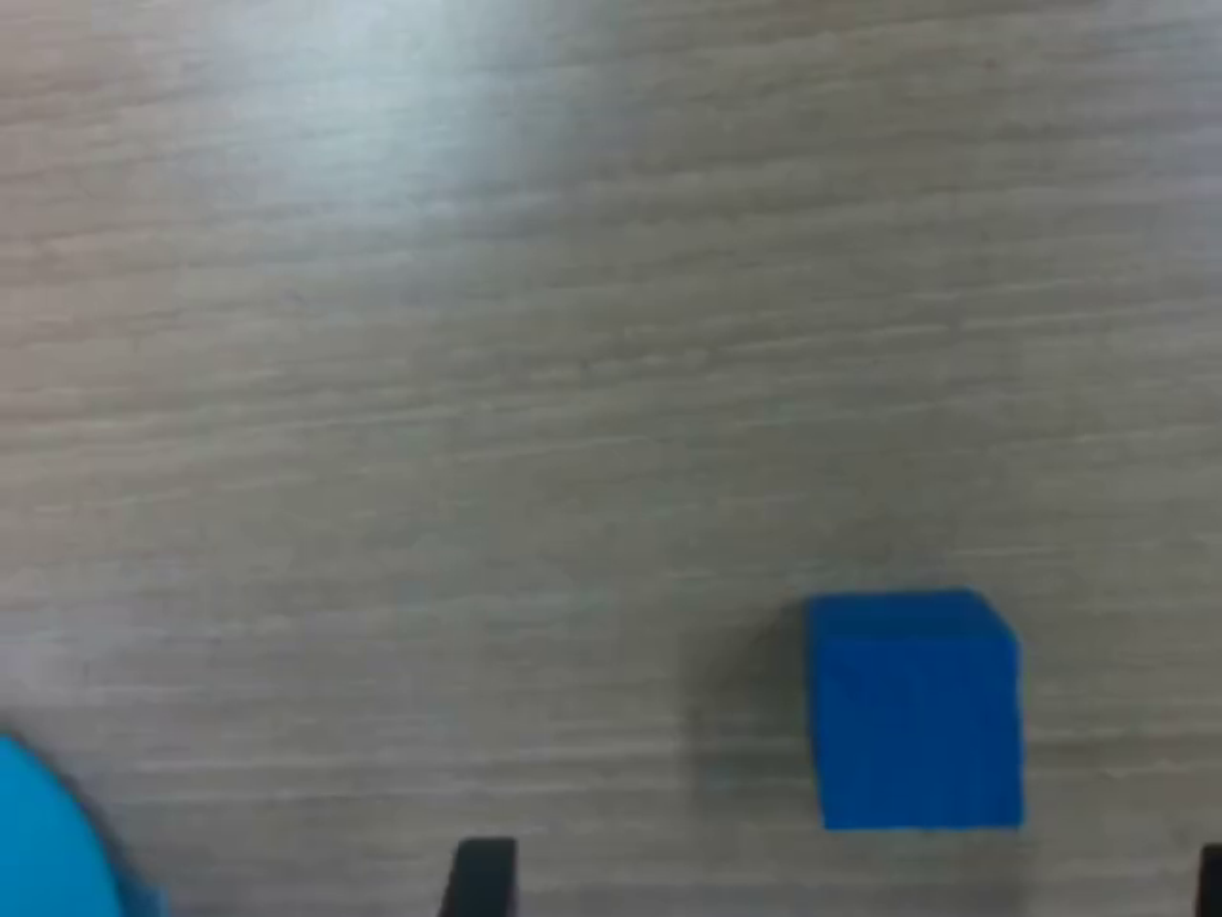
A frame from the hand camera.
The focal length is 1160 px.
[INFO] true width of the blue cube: 2.6 centimetres.
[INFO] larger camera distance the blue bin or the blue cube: The blue bin.
